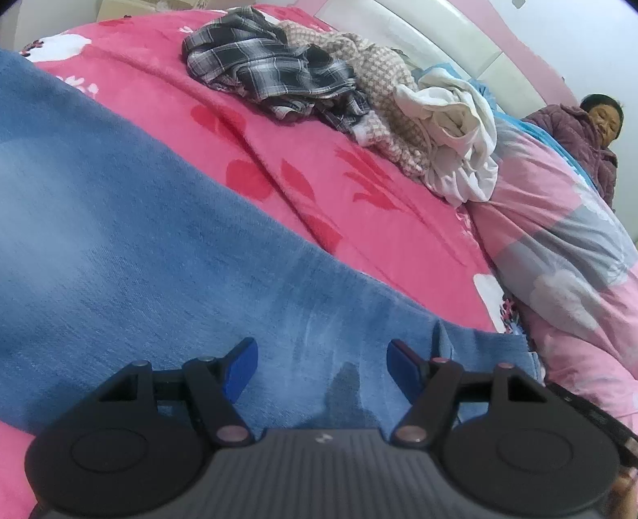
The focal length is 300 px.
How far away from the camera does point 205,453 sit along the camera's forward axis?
5.1 cm

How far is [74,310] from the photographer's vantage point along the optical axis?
4.19 inches

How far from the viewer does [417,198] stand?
41.6 cm

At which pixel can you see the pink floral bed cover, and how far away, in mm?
(328, 170), 327 mm

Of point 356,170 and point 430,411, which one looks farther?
point 356,170

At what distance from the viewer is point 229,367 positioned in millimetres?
102

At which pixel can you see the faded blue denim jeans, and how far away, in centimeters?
(116,248), 14.0 centimeters

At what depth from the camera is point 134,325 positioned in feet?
0.413

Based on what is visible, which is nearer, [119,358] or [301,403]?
[119,358]

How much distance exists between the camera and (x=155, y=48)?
0.927 feet

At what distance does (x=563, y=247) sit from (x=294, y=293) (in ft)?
1.363

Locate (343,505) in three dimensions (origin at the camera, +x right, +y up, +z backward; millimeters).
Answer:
(4, -42, -39)

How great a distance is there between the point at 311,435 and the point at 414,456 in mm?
23

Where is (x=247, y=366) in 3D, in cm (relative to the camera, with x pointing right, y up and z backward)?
(-3.1, -4.6, -12.2)

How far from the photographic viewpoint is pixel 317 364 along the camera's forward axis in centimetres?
17.9

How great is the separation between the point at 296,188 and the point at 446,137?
275 millimetres

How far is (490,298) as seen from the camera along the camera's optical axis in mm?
385

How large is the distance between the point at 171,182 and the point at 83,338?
0.114 m

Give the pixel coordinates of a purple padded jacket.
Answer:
[580,134]

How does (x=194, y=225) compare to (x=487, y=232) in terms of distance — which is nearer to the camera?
(x=194, y=225)
